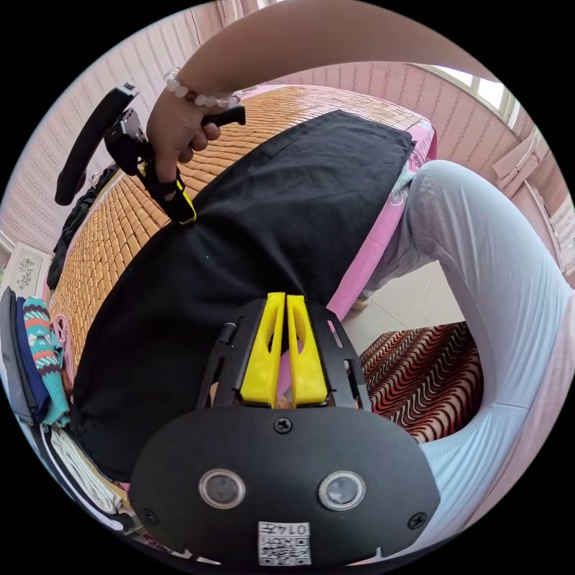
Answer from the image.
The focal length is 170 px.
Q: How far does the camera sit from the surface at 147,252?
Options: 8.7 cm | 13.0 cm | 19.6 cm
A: 19.6 cm
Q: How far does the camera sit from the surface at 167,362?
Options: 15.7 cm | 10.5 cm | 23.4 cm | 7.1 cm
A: 15.7 cm
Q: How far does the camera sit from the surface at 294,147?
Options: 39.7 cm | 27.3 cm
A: 27.3 cm
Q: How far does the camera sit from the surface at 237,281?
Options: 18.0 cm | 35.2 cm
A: 18.0 cm
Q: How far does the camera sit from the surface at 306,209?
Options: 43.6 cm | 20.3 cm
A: 20.3 cm
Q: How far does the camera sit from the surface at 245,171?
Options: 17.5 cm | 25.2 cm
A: 25.2 cm
